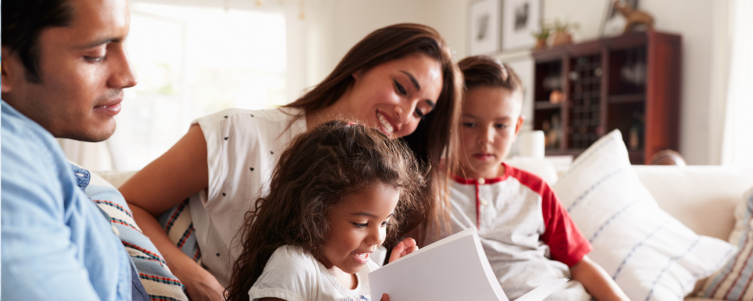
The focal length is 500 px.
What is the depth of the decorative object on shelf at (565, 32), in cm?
453.5
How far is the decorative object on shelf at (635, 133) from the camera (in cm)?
408.2
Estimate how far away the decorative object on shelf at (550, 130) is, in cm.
490.2
